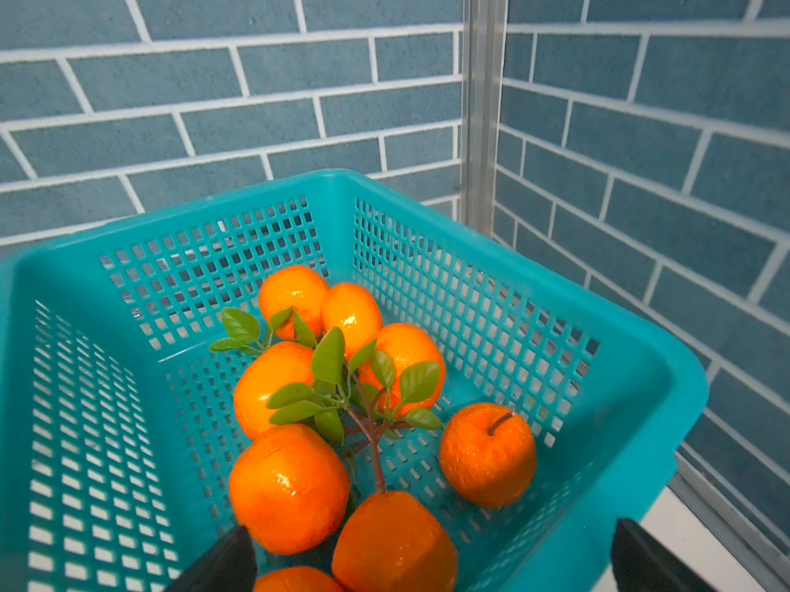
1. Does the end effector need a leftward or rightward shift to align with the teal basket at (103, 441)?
left
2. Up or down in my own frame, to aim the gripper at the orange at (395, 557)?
down
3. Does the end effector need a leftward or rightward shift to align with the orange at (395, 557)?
left
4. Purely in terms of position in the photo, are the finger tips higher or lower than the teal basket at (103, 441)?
lower
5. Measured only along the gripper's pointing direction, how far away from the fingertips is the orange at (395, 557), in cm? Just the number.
3.6
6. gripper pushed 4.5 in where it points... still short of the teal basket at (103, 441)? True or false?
false
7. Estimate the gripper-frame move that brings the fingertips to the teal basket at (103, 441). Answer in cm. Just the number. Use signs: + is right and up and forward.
[-17.8, -5.3, 8.9]
